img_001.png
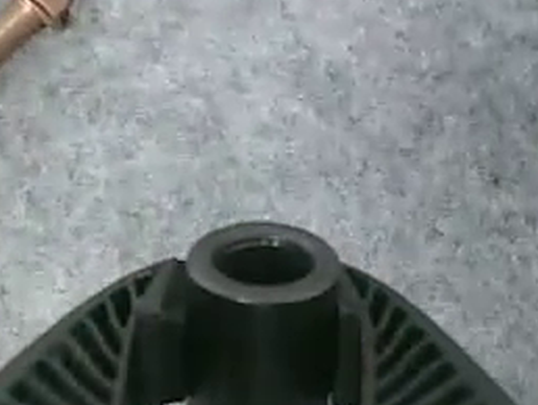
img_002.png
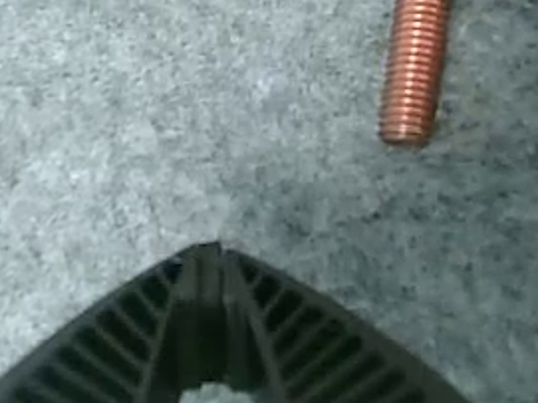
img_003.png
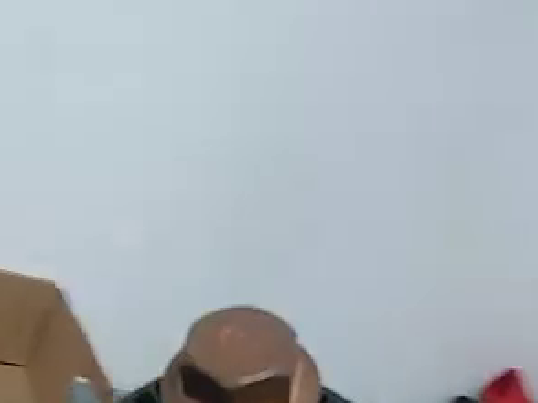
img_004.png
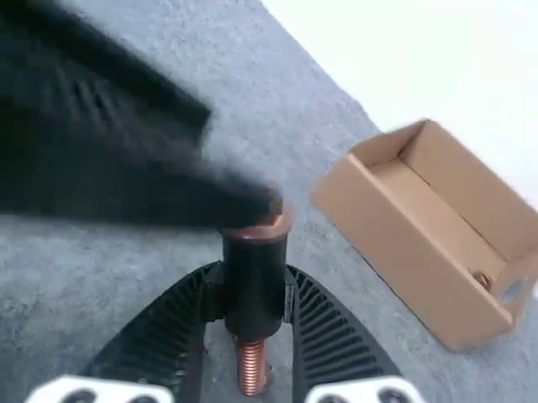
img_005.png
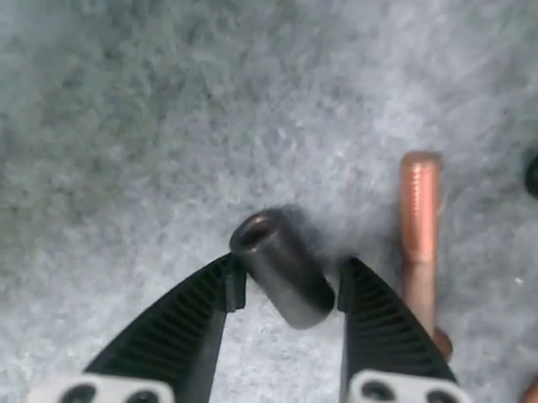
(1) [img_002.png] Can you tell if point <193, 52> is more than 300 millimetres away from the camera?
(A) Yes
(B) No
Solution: B
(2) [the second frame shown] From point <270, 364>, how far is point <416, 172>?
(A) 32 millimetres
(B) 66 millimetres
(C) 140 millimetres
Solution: B
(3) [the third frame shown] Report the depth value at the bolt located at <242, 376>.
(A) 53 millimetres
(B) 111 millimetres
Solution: B
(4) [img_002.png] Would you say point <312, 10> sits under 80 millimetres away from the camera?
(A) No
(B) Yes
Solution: A
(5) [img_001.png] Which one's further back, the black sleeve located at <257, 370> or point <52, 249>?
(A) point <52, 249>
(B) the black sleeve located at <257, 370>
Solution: A
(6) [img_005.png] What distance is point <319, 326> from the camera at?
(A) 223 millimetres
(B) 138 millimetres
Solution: B
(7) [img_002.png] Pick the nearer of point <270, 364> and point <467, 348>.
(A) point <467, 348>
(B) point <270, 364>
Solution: B
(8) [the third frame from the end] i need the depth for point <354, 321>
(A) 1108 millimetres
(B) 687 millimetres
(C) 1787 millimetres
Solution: B
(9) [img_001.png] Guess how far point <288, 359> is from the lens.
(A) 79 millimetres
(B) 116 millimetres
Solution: B
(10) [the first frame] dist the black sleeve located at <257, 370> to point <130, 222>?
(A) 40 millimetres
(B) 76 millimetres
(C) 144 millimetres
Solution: C
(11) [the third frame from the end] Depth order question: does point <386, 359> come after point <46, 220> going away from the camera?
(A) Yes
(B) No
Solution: A
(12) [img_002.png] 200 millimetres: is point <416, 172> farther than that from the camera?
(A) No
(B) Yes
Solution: A
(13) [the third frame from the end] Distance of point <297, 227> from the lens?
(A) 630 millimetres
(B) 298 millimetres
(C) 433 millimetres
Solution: A
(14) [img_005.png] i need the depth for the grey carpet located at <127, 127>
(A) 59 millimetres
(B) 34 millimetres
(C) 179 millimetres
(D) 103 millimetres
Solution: D
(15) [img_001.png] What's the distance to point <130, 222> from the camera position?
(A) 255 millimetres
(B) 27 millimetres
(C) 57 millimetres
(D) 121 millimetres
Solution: A
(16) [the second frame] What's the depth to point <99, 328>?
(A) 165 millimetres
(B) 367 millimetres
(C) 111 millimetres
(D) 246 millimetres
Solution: C
